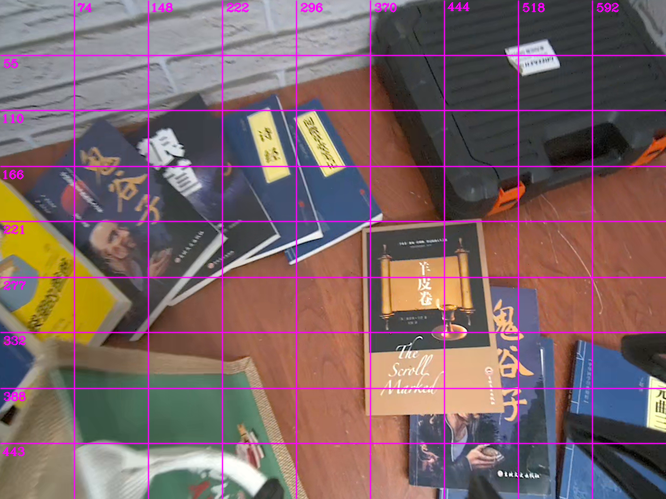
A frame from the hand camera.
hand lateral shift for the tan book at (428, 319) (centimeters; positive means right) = 5.7
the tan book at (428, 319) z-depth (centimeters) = 40.2
